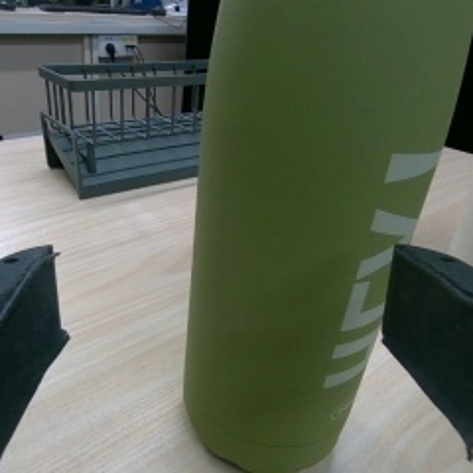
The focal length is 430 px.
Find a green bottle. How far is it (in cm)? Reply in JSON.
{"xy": [336, 73], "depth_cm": 9.4}
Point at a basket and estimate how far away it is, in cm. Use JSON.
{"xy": [121, 133], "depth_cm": 45.4}
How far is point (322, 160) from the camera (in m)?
0.102
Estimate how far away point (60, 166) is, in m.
0.457
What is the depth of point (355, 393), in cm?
15.3
